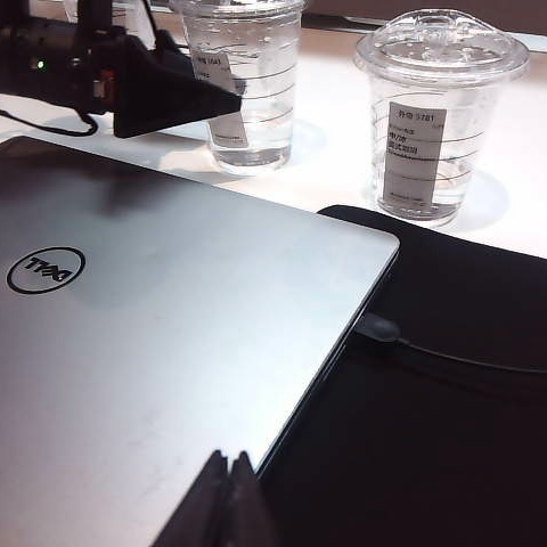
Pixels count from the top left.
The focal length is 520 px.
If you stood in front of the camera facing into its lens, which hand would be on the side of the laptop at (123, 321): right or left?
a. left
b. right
b

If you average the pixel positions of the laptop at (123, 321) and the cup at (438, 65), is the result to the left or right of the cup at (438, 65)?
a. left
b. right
a

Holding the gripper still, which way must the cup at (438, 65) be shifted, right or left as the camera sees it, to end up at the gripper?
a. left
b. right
a

